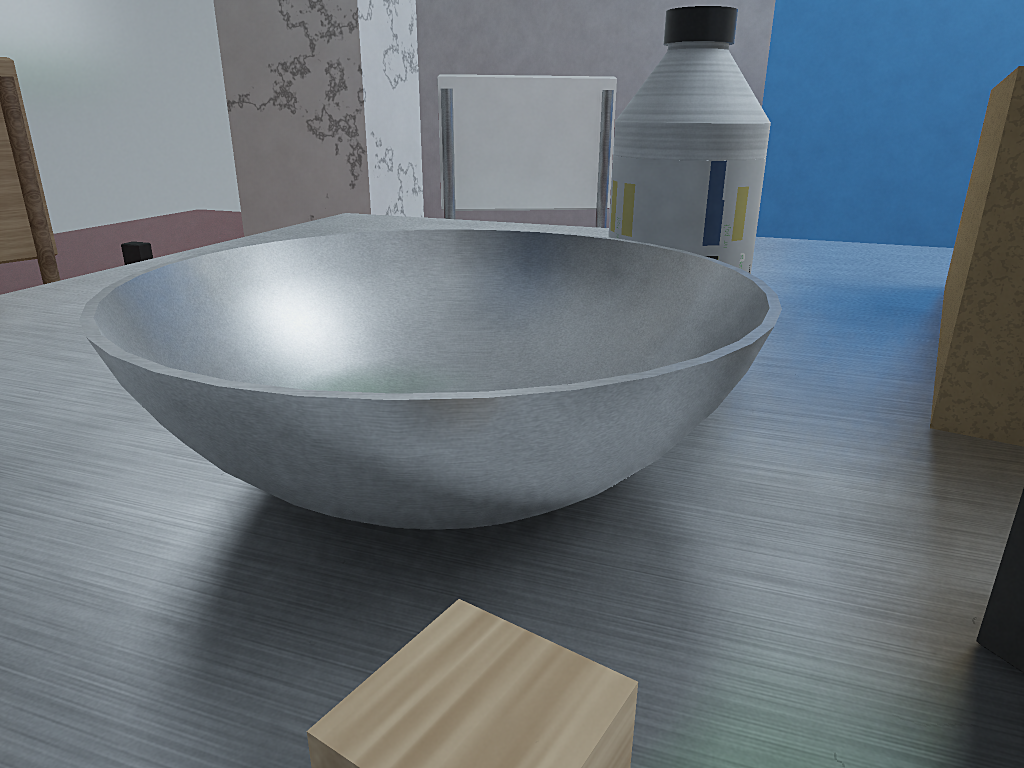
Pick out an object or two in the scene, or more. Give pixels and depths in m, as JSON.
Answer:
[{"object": "bowl", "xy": [433, 343], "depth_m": 0.287}]

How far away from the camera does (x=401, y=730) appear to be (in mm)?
90

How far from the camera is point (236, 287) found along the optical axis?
0.823 ft

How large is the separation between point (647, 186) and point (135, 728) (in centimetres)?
26.2

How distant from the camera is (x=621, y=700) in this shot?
9.5cm

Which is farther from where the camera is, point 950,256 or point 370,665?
point 950,256

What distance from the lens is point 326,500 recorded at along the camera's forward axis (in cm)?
15.3

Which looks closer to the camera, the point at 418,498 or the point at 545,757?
the point at 545,757

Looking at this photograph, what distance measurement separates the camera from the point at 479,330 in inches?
11.40

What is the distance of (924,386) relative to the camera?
0.293m

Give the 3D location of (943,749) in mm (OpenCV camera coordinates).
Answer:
(78, 66, 126)

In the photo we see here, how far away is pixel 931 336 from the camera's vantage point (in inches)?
14.14

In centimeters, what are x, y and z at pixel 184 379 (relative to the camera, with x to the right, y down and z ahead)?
(-6.1, -0.1, 13.1)

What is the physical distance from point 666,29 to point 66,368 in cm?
29.9

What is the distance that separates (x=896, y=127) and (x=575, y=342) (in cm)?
183.0

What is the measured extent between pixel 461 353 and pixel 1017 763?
0.693ft

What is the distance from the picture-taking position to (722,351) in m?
0.148
